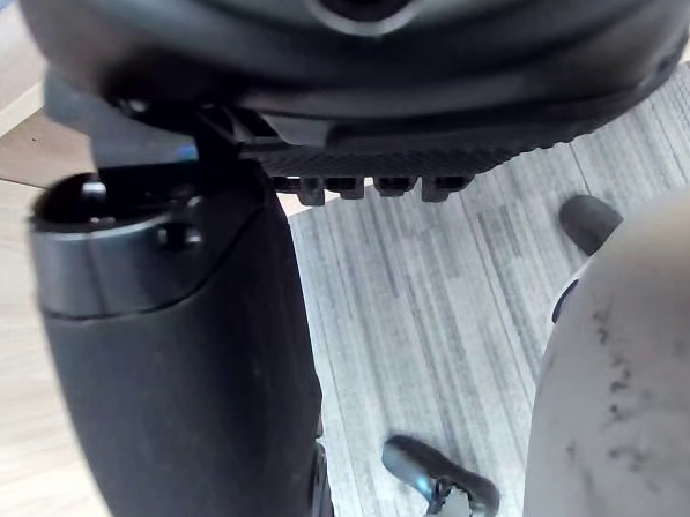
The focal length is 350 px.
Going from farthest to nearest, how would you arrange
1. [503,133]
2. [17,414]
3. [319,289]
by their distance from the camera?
[319,289]
[17,414]
[503,133]

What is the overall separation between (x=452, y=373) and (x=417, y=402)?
8.0cm

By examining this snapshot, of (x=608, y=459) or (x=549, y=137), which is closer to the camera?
(x=549, y=137)

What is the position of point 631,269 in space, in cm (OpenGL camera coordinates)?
(11.6, -0.5, -14.2)

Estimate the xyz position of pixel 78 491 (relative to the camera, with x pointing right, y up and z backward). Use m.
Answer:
(-0.318, -0.277, -0.407)

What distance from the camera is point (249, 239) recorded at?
0.055m

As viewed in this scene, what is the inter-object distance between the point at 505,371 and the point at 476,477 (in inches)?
6.93

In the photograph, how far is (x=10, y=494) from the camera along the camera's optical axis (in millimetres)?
346

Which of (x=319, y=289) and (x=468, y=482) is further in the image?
(x=319, y=289)

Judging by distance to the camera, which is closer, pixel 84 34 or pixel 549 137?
pixel 84 34

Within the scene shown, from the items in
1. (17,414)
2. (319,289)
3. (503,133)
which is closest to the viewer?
(503,133)

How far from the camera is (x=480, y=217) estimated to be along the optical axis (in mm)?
597

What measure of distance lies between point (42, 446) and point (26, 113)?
0.352 m

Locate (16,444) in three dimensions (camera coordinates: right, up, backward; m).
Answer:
(-0.348, -0.198, -0.360)

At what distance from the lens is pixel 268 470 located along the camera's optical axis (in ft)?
0.195

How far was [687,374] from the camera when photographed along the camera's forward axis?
0.343 feet

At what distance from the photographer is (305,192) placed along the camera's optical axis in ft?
0.385

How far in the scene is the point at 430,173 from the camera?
0.090 m

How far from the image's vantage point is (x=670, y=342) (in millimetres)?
113

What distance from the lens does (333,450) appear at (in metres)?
0.654

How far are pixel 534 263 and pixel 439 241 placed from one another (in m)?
0.152

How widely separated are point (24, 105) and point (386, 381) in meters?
0.605

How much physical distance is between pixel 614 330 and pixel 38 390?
529mm
